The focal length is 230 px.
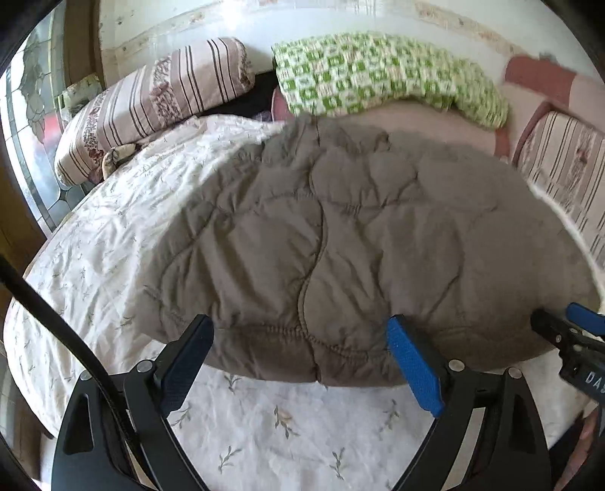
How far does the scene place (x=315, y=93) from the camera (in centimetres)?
48.5

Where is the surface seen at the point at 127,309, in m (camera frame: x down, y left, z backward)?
(0.057, 0.176, -0.183)

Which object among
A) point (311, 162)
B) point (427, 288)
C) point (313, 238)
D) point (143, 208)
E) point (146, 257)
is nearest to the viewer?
point (427, 288)

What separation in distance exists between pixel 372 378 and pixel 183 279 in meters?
0.133

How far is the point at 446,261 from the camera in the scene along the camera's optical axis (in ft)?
0.410

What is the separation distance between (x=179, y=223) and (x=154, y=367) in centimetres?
14.0

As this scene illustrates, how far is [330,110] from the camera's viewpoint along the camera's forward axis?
508 mm

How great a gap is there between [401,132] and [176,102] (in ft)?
1.981

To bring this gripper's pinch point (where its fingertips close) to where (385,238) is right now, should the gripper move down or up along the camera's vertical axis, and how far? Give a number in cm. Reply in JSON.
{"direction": "up", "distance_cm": 4.4}

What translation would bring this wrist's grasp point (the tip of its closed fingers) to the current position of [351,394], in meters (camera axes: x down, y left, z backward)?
(0.071, -0.038, -0.017)

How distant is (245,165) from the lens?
246 millimetres

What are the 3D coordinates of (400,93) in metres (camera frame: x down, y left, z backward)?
(-0.407, -0.255, -0.454)

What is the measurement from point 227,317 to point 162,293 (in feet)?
0.169

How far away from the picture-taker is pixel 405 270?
0.408ft

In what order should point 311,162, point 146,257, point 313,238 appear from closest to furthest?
point 313,238, point 311,162, point 146,257

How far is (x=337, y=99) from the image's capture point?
1.598 feet

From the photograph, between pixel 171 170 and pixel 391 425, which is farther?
pixel 171 170

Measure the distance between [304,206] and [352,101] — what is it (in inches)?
19.47

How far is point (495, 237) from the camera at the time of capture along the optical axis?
0.133m

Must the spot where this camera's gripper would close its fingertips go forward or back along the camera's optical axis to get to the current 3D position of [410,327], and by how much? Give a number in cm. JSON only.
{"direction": "back", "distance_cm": 3.7}

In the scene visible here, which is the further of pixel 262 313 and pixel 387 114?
pixel 387 114

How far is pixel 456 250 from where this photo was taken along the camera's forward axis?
12.8 cm

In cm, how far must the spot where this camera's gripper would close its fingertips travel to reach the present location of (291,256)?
3.4

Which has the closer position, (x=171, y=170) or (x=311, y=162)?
(x=311, y=162)

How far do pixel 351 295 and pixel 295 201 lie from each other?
0.081m

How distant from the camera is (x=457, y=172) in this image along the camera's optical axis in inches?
7.44

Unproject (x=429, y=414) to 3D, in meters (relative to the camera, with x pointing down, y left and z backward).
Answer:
(0.126, -0.100, -0.128)
